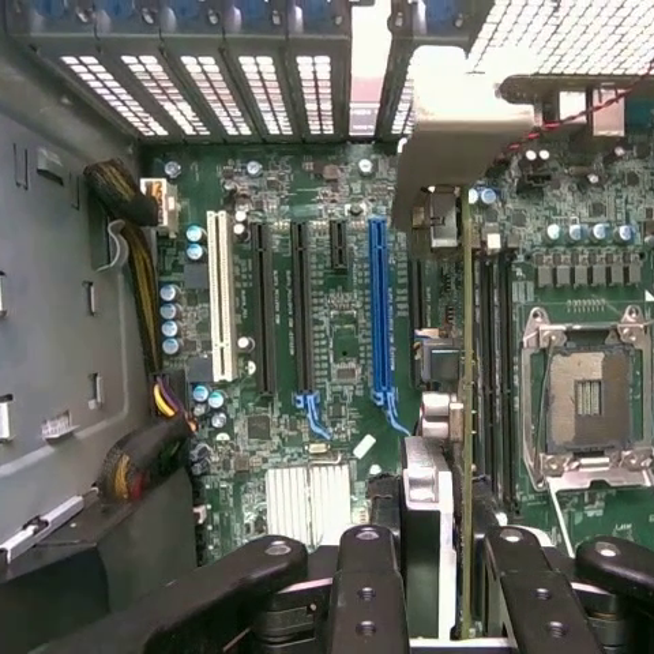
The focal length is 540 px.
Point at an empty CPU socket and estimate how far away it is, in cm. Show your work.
Pixel: (587, 397)
Endpoints: (586, 325), (588, 483)
Apparent span = sqrt((588 - 586)**2 + (483 - 325)**2) = 158 px
Actual span ~ 8.7 cm
Distance from the camera = focal length * actual span / apparent span = 540 * 8.7 / 158 = 29.7 cm
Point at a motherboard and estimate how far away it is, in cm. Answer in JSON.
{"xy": [301, 176], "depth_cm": 28.5}
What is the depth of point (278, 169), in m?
0.284
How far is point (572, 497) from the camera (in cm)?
30.5
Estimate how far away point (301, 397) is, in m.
0.276
